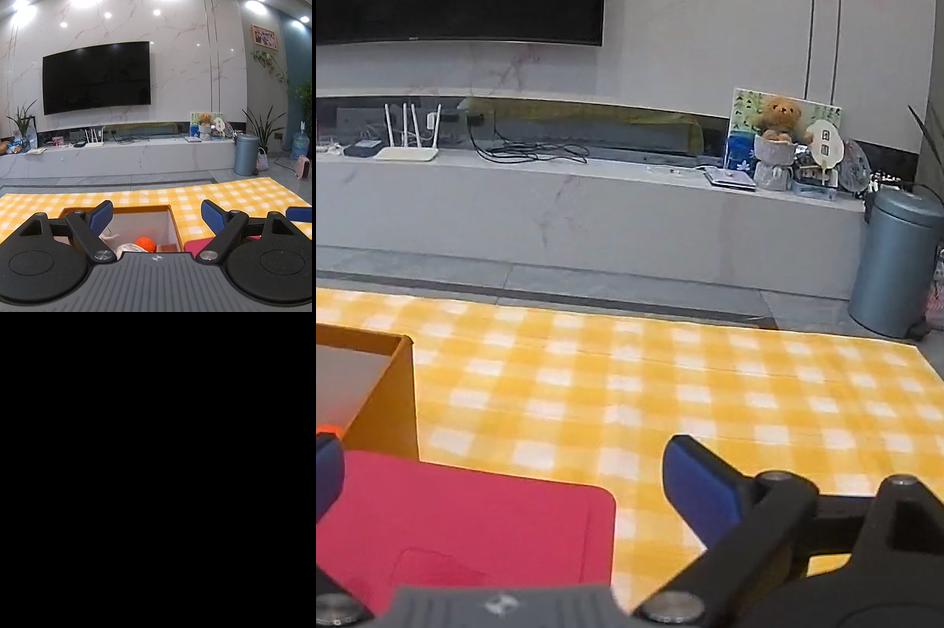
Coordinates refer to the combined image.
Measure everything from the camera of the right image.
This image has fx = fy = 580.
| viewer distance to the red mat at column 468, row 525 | 197 mm |
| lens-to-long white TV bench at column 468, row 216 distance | 1724 mm |
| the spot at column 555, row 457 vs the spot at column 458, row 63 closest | the spot at column 555, row 457 |
